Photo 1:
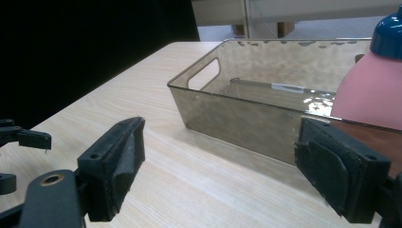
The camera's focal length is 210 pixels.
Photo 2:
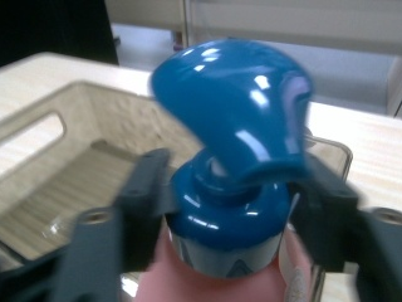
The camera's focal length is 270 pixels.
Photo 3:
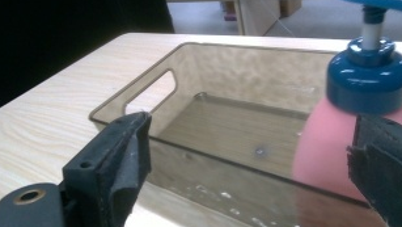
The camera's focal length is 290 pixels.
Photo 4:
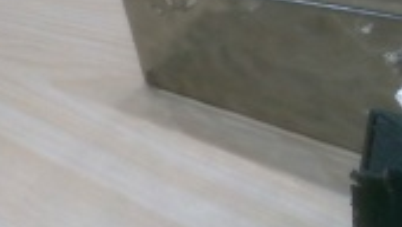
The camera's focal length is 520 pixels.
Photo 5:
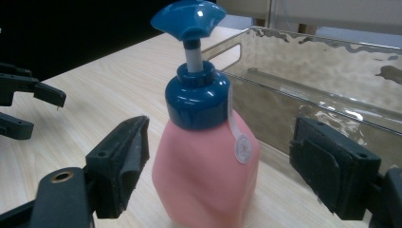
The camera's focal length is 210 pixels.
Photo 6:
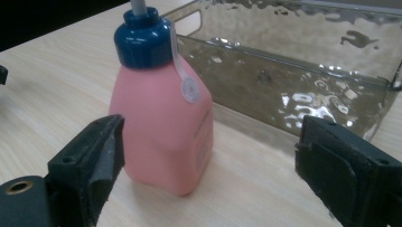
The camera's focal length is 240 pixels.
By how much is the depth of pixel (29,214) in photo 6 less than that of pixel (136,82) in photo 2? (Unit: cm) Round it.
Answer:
40 cm
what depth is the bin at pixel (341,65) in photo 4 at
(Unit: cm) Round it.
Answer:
22 cm
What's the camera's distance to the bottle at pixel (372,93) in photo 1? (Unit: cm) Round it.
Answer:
14 cm
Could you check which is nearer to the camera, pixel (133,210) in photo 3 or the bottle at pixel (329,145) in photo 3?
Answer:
the bottle at pixel (329,145) in photo 3
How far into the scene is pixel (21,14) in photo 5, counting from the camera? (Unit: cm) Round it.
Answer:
65 cm
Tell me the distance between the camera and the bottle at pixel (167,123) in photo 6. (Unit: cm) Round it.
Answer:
15 cm
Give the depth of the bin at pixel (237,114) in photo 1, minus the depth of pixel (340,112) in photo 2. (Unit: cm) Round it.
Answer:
-13 cm
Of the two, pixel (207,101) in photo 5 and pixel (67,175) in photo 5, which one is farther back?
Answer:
pixel (207,101) in photo 5
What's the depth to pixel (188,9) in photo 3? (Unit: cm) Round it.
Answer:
288 cm
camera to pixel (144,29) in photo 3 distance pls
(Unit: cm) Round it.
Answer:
155 cm
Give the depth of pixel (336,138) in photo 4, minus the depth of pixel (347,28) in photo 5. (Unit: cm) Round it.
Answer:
-107 cm
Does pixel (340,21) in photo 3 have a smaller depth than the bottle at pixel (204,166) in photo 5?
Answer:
no
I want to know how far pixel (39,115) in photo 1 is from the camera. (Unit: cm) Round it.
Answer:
84 cm
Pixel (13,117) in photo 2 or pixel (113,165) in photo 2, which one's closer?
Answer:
pixel (13,117) in photo 2
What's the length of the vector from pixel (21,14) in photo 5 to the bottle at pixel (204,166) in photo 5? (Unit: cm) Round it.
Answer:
85 cm
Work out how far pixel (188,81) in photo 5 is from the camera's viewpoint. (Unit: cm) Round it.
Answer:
10 cm
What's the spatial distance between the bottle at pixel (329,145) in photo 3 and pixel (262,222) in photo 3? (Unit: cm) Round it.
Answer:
10 cm
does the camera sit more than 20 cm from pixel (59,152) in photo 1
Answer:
yes
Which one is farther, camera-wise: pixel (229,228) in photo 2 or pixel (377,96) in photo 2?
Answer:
pixel (377,96) in photo 2
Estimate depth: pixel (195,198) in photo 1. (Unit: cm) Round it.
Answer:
22 cm
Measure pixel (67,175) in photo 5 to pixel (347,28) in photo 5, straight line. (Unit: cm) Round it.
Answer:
169 cm
